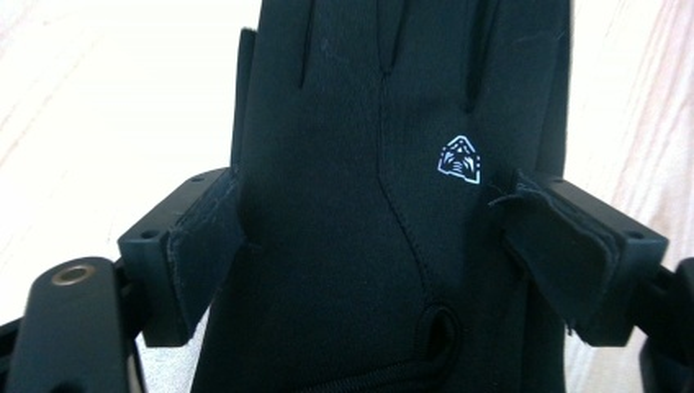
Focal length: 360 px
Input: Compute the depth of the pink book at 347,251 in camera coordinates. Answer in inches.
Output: no pink book in this image
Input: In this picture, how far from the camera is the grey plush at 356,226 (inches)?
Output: not in frame
